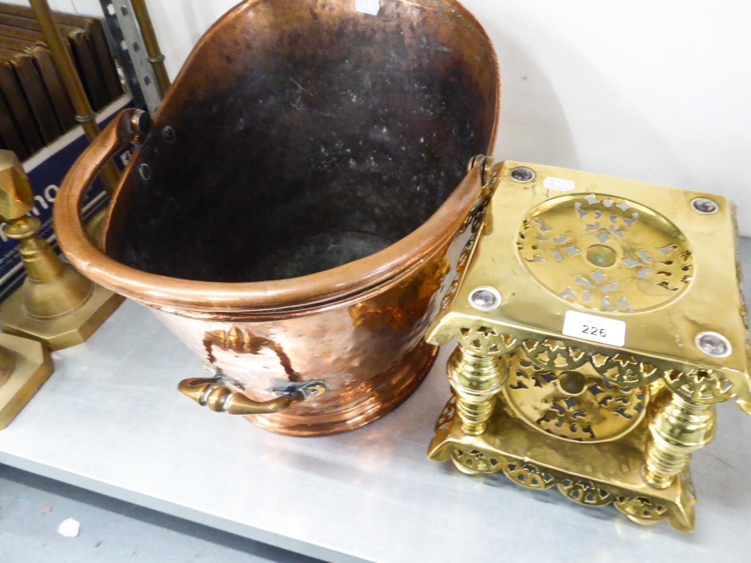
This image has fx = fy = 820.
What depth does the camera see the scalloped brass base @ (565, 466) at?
652 mm
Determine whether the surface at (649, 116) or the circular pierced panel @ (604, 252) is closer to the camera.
the circular pierced panel @ (604, 252)
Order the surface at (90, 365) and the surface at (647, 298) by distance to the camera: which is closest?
the surface at (647, 298)
